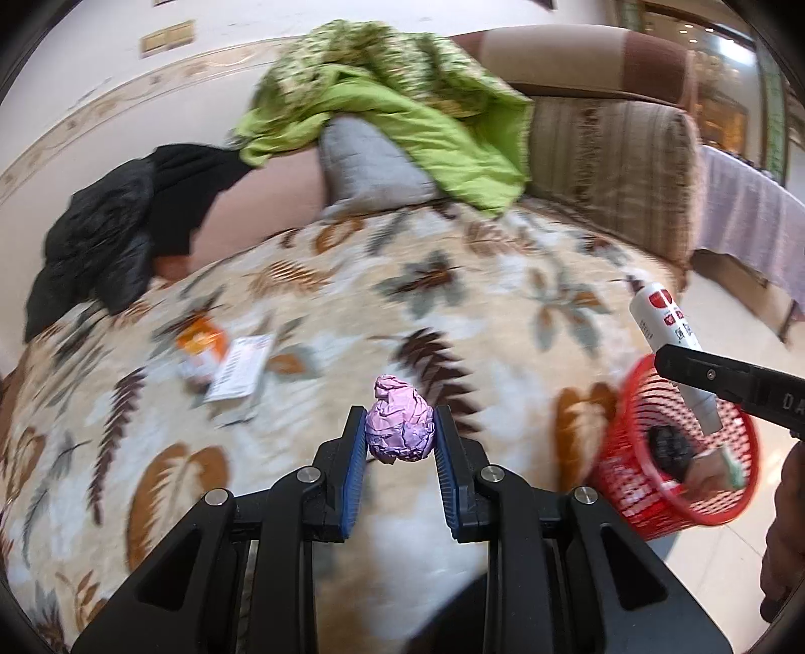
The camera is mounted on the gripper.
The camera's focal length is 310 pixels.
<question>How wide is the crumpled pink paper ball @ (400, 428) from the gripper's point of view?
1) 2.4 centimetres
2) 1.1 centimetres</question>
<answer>1</answer>
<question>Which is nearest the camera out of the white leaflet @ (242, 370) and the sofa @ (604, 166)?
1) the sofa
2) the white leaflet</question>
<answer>2</answer>
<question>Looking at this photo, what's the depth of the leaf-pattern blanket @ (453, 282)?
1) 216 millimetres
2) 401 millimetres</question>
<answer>2</answer>
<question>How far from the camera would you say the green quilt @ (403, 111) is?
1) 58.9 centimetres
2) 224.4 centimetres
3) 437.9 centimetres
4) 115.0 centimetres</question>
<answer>1</answer>
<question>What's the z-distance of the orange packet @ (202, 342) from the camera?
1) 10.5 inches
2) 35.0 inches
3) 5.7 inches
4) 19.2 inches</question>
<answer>1</answer>
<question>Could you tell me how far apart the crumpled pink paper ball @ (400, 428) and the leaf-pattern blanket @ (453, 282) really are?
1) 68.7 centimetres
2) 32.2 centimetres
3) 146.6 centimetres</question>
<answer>2</answer>
